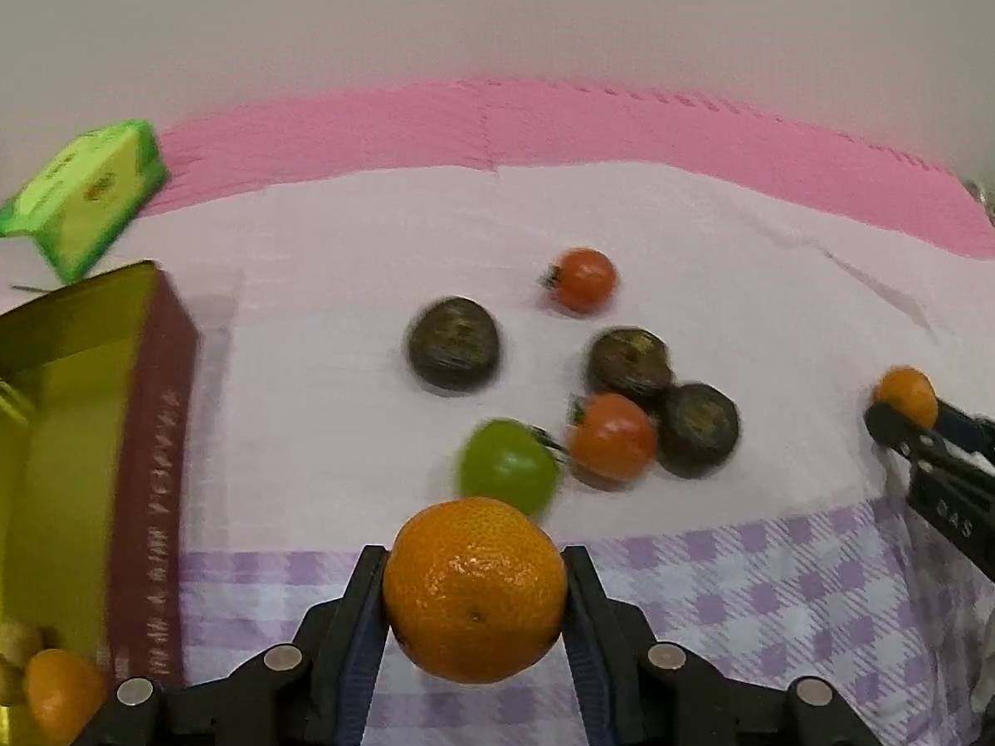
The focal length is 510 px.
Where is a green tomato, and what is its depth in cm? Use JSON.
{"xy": [507, 467], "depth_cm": 17.0}
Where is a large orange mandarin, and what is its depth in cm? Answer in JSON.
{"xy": [475, 587], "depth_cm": 9.2}
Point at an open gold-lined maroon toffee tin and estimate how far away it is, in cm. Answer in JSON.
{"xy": [145, 464], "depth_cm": 16.6}
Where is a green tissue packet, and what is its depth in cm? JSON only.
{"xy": [81, 198], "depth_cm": 24.2}
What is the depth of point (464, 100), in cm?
35.6
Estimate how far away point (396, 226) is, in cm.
27.5
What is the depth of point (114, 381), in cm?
22.1
